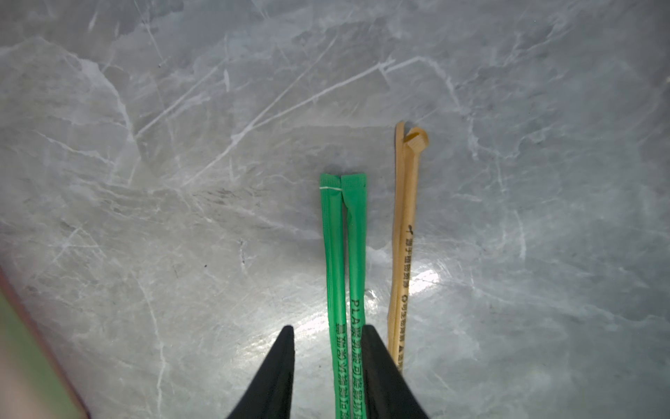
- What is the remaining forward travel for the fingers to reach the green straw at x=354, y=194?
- Roughly 5.8 centimetres ahead of the tips.
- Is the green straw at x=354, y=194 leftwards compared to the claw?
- no
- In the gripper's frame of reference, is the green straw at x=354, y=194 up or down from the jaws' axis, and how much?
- The gripper should go 3.5 centimetres up.
